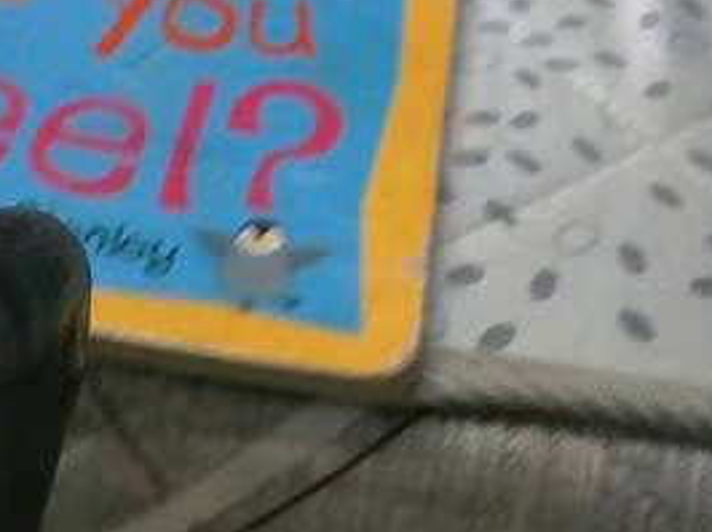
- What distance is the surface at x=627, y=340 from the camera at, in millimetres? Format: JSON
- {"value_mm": 218}
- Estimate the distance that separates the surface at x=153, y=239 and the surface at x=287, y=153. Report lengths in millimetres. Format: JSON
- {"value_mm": 36}
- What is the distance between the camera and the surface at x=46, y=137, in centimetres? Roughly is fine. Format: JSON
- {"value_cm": 22}
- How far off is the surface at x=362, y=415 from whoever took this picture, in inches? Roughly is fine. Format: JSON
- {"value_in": 8}
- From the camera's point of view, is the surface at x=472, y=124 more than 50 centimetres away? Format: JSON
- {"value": false}
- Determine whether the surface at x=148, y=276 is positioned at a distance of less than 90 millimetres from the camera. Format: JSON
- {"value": false}
